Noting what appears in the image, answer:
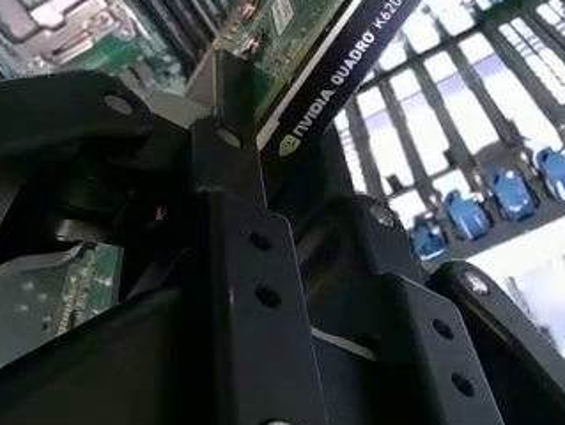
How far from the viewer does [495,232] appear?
0.281 metres

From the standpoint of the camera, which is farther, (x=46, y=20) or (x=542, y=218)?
(x=46, y=20)

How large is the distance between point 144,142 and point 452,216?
0.204 metres

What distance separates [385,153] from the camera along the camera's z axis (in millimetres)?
337

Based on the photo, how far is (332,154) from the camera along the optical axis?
0.135 m

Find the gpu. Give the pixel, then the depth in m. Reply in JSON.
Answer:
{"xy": [342, 13], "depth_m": 0.119}

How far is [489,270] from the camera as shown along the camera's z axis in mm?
275

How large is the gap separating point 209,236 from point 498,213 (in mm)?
222

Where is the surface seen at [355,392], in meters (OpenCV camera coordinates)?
(0.008, 0.021, 0.086)

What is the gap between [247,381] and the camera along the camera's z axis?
0.228ft

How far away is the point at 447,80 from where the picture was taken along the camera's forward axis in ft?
1.155

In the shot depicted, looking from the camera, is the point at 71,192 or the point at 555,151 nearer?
the point at 71,192

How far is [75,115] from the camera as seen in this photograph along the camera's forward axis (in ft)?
0.333

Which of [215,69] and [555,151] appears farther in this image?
[555,151]

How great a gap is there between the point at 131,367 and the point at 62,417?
0.010 m

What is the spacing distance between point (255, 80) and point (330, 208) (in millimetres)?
31

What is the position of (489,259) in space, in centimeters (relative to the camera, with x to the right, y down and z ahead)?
(7.8, 1.7, 27.3)

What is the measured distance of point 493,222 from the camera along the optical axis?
0.287 metres
